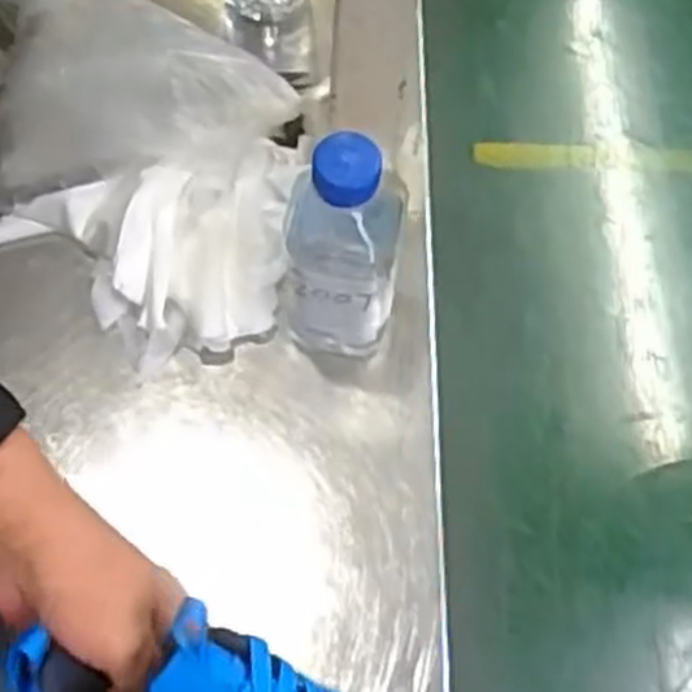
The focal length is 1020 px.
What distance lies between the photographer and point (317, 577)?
0.556 m

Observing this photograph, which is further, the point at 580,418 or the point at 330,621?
the point at 580,418

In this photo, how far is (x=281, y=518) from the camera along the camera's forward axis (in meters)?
0.562

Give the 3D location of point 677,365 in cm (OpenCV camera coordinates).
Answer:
(19.4, 0.8, 62.4)

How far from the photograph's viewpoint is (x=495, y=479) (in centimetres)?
58.7

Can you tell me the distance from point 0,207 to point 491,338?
310mm

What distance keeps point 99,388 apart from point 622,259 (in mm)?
329

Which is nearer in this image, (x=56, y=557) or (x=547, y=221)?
(x=56, y=557)

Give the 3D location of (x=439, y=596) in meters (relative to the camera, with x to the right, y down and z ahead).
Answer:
(0.046, 0.124, 0.554)

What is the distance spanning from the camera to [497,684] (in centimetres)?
54.8

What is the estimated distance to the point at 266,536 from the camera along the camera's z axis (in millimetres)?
560

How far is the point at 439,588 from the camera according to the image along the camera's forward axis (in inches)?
21.85

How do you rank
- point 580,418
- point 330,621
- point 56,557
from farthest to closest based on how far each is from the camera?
1. point 580,418
2. point 330,621
3. point 56,557

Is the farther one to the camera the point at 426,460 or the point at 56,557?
the point at 426,460

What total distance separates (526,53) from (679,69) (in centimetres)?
11.0

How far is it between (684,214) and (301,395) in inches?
11.07

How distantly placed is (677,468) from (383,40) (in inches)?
11.42

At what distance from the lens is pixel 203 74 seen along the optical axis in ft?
1.852

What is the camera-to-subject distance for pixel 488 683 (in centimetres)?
54.7

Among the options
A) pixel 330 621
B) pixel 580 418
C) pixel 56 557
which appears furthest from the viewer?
pixel 580 418

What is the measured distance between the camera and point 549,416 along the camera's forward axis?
1.984 ft

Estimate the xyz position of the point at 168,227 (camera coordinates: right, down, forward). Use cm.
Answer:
(-10.2, -6.8, 57.6)

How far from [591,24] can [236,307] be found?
34.4 centimetres
